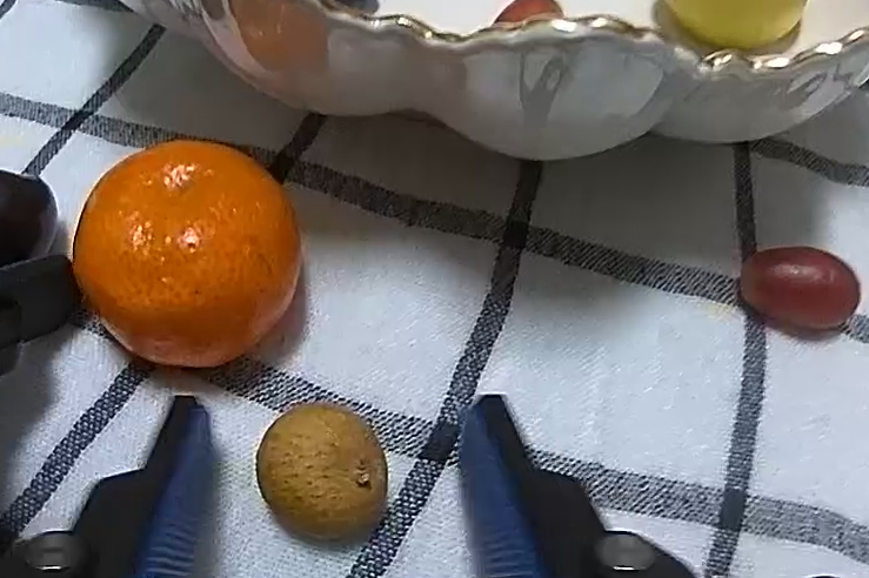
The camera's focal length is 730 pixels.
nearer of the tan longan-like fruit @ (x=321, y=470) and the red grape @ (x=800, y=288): the tan longan-like fruit
